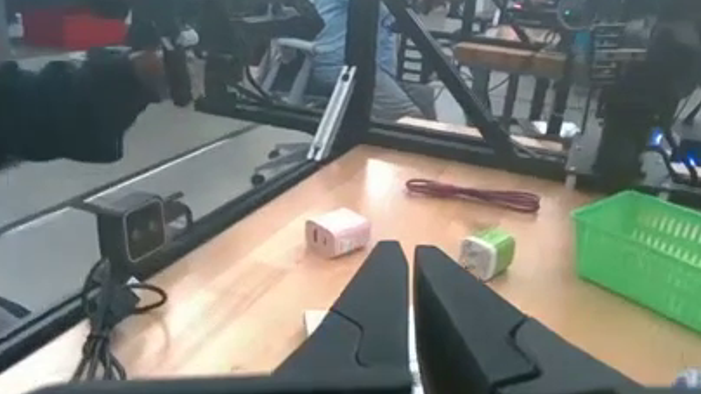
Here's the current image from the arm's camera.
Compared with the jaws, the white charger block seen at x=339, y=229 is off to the left.
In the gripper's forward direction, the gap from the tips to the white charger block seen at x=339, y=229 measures 14 inches.
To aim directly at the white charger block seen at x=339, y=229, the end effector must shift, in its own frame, down.
